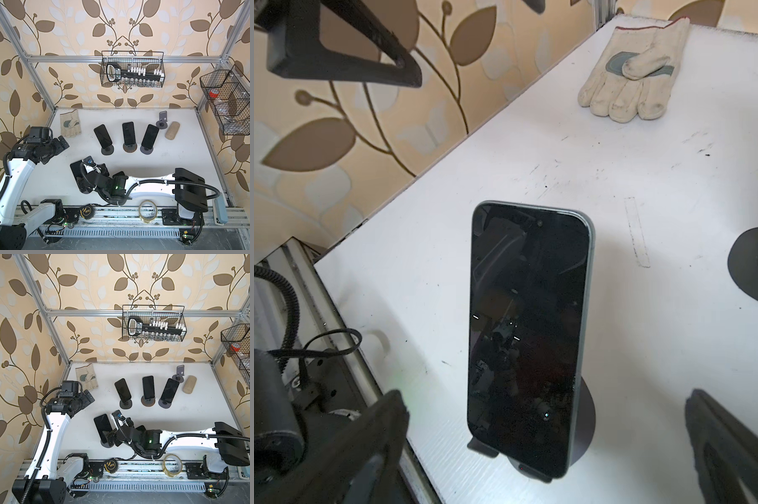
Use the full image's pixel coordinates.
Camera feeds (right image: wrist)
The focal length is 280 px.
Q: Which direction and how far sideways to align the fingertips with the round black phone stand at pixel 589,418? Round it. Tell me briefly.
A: Close to 0.04 metres to the right.
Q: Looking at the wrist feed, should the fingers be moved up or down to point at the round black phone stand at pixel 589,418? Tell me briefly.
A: Should be down.
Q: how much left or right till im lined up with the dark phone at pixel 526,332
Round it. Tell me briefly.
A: Just about 0.01 metres to the left.
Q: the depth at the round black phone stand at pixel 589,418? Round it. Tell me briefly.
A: Roughly 0.23 metres from the viewpoint.
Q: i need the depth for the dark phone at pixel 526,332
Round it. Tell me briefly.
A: Maybe 0.16 metres.
